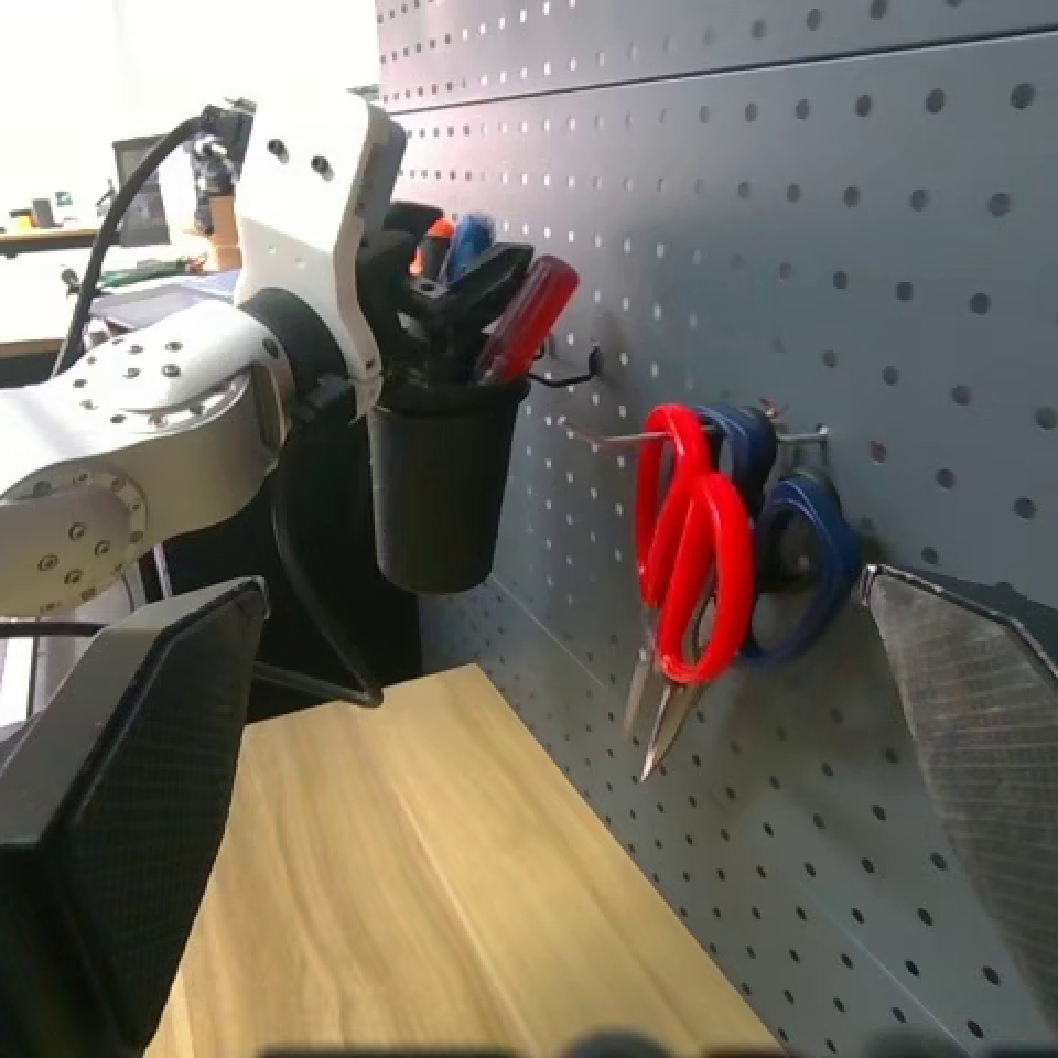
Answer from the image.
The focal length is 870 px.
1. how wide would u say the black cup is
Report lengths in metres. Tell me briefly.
Something like 0.061 meters.
